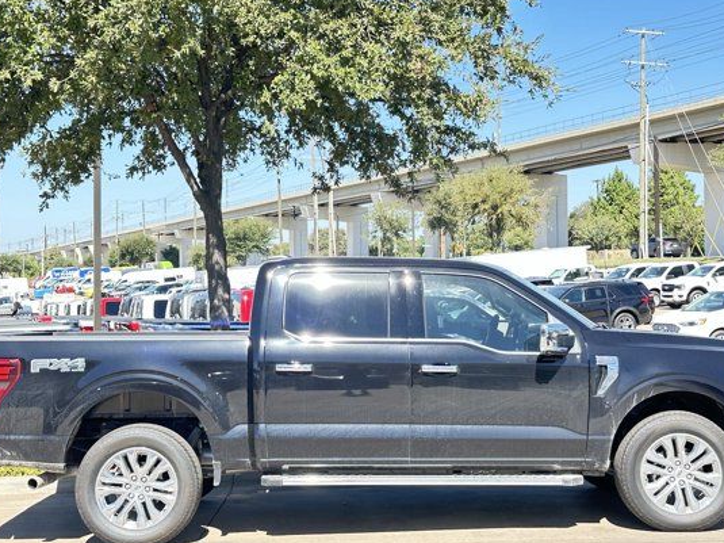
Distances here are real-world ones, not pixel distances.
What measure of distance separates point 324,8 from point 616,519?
6182 millimetres

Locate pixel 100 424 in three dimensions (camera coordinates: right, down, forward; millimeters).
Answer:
(-1920, 1123, 7193)

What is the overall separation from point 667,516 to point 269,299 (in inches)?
125

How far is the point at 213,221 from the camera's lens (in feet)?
38.8

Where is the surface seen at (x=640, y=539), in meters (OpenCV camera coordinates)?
(1.92, 1.85, 6.73)

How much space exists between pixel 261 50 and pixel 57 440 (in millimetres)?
5610

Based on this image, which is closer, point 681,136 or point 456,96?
point 456,96

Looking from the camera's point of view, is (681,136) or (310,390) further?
(681,136)

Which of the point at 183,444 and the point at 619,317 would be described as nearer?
the point at 183,444

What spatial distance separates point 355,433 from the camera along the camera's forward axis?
21.9ft

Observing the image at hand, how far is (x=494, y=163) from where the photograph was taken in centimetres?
7395

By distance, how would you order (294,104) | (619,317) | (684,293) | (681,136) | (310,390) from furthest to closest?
(681,136) → (684,293) → (619,317) → (294,104) → (310,390)

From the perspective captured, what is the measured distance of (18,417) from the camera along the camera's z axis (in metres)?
6.75

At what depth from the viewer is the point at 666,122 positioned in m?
65.9

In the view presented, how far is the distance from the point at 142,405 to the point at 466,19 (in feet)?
20.8

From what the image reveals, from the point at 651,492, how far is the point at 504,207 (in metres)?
61.3

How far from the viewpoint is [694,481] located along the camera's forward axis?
682 centimetres

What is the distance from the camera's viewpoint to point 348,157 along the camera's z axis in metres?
12.7

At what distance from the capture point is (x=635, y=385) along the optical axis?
6.75 m

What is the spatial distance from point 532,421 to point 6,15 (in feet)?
21.2

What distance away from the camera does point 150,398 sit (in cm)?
718

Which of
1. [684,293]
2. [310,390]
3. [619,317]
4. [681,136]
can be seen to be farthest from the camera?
[681,136]

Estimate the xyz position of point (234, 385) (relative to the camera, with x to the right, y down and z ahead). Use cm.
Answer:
(-87, 78, 668)
